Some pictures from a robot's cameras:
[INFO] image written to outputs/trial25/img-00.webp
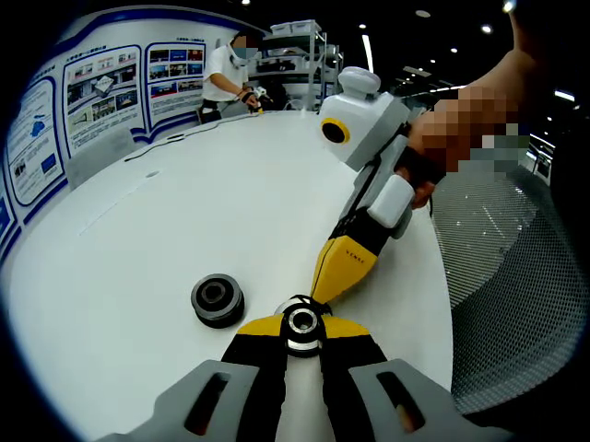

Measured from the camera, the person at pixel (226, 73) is 105.1 centimetres away.
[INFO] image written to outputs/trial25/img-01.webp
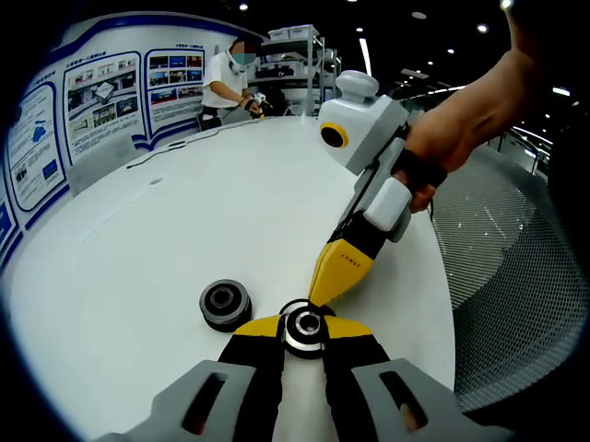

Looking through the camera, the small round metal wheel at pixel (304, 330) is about 12.0 centimetres away.
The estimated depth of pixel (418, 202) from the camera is 14.5 centimetres.
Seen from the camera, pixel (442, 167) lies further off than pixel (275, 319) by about 4.2 centimetres.
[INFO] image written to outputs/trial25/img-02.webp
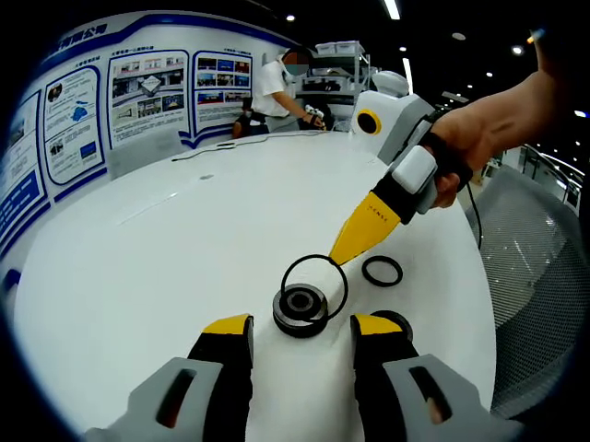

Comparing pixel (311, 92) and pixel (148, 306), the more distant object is pixel (311, 92).
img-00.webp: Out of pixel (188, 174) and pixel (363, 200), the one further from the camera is pixel (188, 174).
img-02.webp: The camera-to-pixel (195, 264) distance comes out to 19.5 centimetres.
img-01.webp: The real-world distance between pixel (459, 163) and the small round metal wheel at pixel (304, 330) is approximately 20.4 centimetres.
